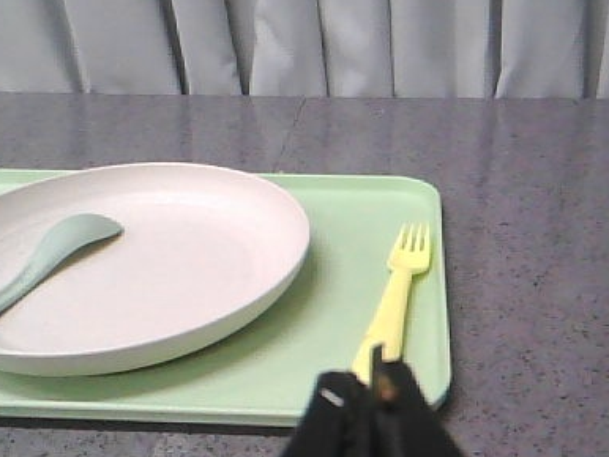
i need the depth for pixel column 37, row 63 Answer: around 841 mm
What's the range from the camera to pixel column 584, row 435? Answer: around 343 mm
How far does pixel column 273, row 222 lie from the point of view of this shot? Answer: around 503 mm
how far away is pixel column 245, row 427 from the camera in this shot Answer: around 360 mm
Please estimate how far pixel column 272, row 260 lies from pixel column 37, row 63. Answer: around 491 mm
